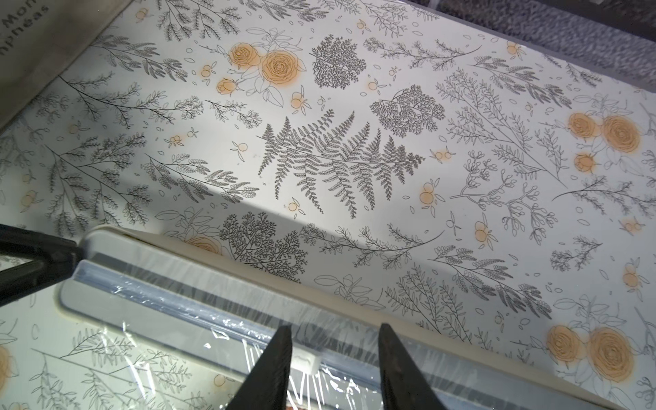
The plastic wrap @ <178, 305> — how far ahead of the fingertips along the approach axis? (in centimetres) 3.6 centimeters
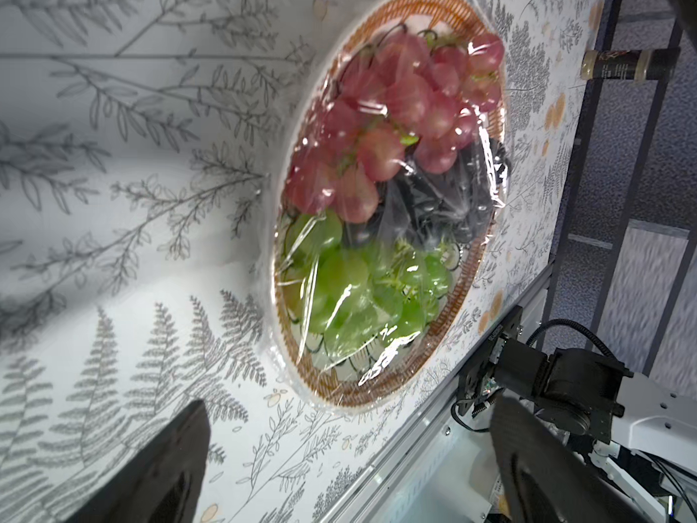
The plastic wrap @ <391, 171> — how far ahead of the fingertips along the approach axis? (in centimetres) 6.5 centimeters
